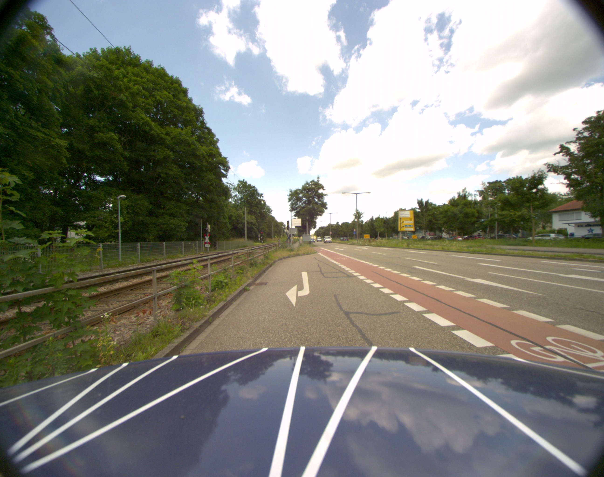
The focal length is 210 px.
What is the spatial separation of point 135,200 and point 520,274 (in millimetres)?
24558

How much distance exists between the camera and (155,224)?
19821 mm

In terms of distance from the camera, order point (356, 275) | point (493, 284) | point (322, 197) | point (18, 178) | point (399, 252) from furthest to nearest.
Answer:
point (322, 197) > point (399, 252) > point (18, 178) > point (356, 275) > point (493, 284)

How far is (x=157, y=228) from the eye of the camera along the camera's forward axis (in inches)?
771

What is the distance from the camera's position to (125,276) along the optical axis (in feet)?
32.5

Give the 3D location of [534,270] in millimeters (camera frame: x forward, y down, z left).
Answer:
(8659, 1200, -9447)

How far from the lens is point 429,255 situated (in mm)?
15866

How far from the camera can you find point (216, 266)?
1297 cm

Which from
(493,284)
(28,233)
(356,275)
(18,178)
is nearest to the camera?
(493,284)

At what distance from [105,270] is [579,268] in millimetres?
21925

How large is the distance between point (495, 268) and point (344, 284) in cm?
721

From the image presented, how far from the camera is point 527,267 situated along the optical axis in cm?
929

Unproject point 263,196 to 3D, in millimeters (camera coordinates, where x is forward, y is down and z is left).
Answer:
(66439, -13845, 12302)

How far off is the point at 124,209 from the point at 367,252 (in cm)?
2097

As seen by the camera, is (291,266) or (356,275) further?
(291,266)

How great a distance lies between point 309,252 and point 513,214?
2225 centimetres

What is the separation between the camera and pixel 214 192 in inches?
965

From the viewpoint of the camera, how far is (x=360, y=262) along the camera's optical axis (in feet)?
43.8

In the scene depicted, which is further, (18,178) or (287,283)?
(18,178)

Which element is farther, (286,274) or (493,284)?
(286,274)

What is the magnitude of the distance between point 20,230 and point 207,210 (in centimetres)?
1684

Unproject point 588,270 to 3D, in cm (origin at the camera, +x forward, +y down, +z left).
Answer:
(822, 115, -1105)

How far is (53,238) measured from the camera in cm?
1644
